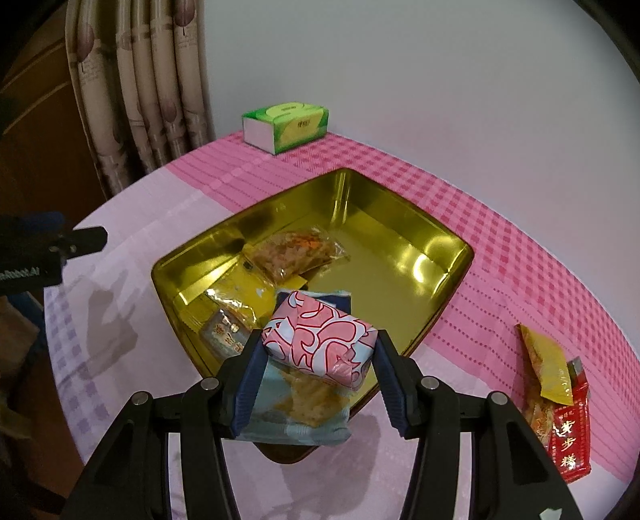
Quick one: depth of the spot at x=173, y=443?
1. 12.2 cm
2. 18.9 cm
1
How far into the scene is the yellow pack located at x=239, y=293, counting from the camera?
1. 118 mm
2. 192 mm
2
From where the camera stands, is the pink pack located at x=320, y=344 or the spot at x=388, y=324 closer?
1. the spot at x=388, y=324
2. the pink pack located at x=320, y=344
2
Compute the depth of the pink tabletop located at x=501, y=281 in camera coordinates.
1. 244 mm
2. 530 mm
1
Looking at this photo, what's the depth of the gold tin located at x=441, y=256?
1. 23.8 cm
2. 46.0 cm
1
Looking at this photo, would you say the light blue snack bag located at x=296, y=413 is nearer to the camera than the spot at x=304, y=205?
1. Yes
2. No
1
